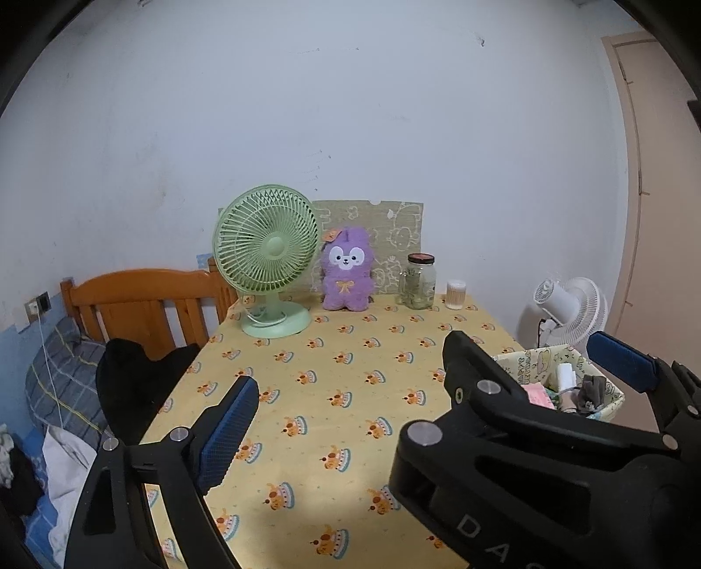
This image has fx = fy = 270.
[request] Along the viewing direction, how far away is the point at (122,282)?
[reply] around 705mm
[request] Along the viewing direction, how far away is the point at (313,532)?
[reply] around 204mm
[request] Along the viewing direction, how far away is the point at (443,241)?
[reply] around 765mm
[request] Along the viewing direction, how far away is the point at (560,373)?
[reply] around 310mm
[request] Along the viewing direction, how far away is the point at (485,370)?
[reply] around 80mm
